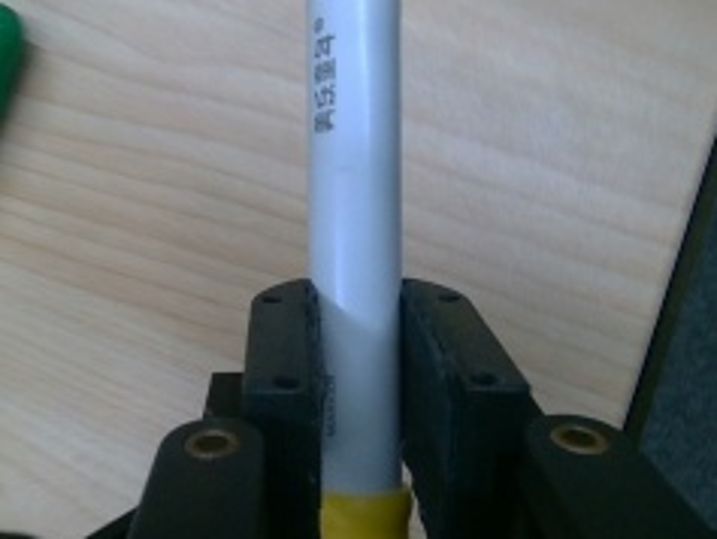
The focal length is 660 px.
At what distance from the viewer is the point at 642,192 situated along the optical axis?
0.18 meters

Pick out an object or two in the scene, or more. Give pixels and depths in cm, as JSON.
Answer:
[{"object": "yellow marker", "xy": [352, 152], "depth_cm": 10.0}]

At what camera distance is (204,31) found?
0.589 ft

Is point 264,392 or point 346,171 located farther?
point 346,171

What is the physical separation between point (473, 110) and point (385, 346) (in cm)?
10.2

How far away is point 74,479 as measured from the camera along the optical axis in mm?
159

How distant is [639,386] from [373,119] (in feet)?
0.37

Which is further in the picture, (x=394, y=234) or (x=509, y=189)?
(x=509, y=189)

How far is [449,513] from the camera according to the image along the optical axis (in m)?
0.08

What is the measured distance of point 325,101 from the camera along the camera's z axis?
103 millimetres

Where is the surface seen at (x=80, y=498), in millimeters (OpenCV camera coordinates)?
(-70, 58, 159)

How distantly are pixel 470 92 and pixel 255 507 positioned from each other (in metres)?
0.15

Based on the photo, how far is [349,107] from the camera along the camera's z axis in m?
0.10

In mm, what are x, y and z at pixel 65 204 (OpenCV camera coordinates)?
(-79, -17, 170)

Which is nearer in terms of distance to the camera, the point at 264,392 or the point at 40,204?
the point at 264,392

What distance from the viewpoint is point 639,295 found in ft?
0.58

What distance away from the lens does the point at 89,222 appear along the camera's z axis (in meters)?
0.17

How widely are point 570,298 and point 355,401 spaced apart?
0.10 meters
